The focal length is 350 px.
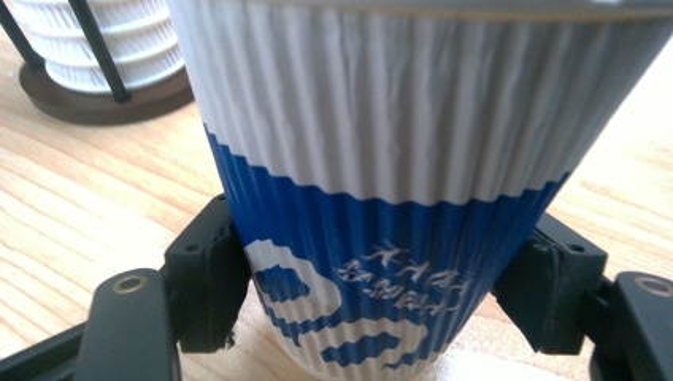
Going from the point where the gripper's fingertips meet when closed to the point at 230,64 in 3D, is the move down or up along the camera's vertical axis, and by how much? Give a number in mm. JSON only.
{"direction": "up", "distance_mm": 22}

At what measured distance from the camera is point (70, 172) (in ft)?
0.532

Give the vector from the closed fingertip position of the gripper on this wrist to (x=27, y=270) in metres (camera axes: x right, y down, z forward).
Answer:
(-0.125, 0.024, 0.017)

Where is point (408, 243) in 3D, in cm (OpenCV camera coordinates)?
(1.1, 0.8, 5.2)

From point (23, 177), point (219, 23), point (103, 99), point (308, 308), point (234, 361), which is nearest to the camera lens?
point (219, 23)

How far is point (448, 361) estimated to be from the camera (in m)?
0.117

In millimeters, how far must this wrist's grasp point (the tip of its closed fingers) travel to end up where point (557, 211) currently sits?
112

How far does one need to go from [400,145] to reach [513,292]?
0.058 m

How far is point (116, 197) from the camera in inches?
6.07

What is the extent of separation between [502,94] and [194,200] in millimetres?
145

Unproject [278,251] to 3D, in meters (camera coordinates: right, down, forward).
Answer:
(-0.010, 0.011, 0.061)

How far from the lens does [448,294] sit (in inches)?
2.44

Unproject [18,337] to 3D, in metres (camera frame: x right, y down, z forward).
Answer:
(-0.105, 0.049, 0.114)

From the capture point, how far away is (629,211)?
16.9cm

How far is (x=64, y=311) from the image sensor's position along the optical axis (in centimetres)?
12.0

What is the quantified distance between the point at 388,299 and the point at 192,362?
0.069m

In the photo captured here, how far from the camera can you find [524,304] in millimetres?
76

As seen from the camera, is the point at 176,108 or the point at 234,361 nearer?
the point at 234,361

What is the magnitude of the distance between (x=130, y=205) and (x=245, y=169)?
0.416ft

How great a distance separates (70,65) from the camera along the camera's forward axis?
16.9 centimetres

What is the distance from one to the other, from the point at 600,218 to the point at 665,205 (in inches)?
1.58

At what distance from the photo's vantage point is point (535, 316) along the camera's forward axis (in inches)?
2.88

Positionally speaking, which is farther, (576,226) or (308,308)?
(576,226)

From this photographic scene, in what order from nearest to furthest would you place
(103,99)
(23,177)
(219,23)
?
(219,23) → (23,177) → (103,99)

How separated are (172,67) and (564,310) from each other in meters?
0.211

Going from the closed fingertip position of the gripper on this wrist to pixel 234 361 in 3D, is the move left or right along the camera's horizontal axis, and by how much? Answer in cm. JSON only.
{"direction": "left", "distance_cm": 4.2}

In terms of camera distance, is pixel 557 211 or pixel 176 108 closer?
pixel 557 211
